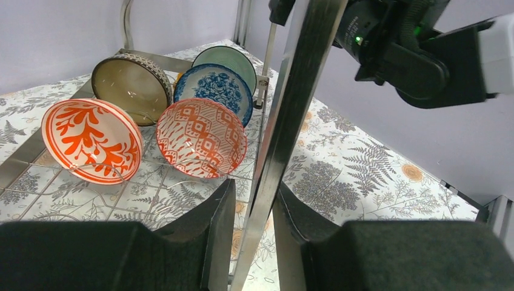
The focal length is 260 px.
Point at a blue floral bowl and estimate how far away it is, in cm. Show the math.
Location: (209, 81)
Endpoints: (181, 77), (252, 102)
Apparent span = √((252 - 181)² + (102 - 77)²) = 75 px
Actual span ≈ 10.9 cm
Depth = focal length × actual span / apparent span = 260 × 10.9 / 75 = 37.8 cm
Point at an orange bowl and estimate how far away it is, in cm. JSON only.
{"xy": [202, 143], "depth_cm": 37.8}
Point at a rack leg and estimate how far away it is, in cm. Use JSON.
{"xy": [318, 13], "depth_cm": 6.3}
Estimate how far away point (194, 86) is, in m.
0.393
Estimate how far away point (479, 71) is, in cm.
19.1
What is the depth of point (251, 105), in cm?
38.8
